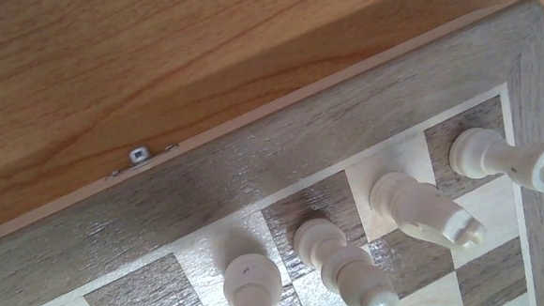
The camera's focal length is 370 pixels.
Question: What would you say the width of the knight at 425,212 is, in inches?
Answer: 0.7 inches.

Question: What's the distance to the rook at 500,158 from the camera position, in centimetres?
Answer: 11.2 centimetres.

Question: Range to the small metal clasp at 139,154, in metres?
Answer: 0.124 metres.

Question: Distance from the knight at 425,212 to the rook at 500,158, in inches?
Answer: 1.4 inches.

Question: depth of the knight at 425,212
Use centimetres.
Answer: 9.9 centimetres.

